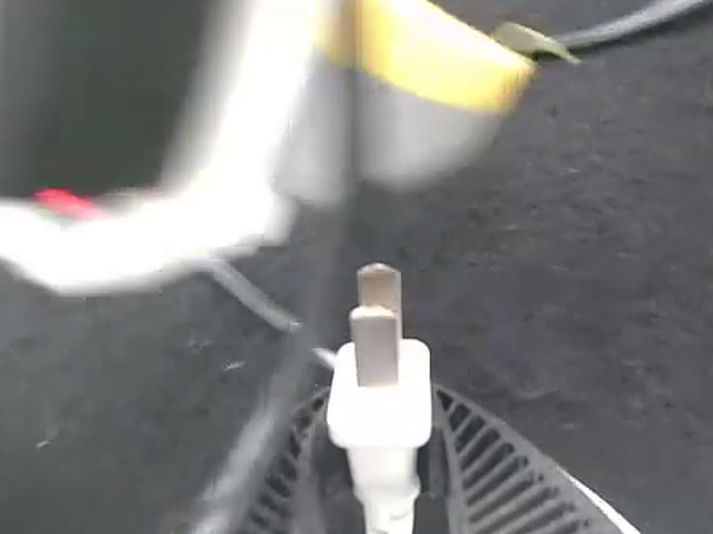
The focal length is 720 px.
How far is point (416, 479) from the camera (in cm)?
12.1
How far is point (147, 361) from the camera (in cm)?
17.8
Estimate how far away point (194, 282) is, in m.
0.18
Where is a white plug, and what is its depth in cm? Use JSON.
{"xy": [381, 394], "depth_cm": 11.3}
